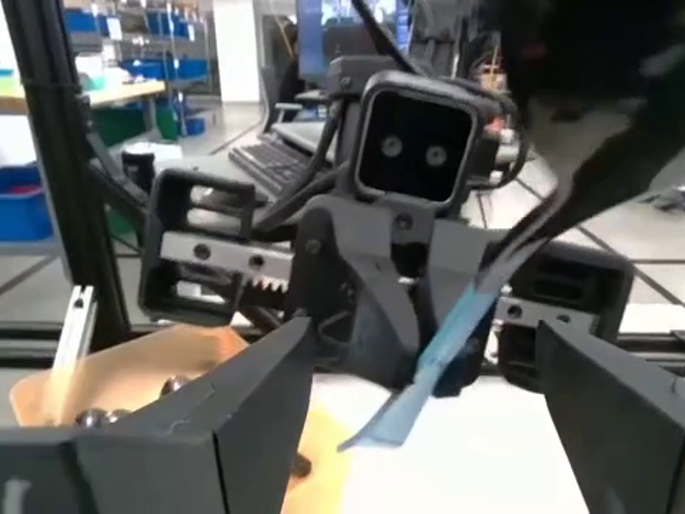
For the point at (36, 333) and the point at (620, 264), whose distance to the camera is larger? Answer: point at (36, 333)
For the point at (50, 177) and the point at (414, 357), whose distance to the camera is larger? Answer: point at (50, 177)
For the point at (174, 74) and the point at (605, 229), whose distance to the camera is larger? Answer: point at (174, 74)
From where this photo was taken, how far away is the point at (298, 471) in cm? Round it. Answer: 37
Find the distance between the point at (414, 357) and the point at (620, 264). I need it in cm. Round it. Answer: 11
Kindly provide the distance between the point at (605, 229) and the point at (50, 177). I need it in cm. Round it. Answer: 375
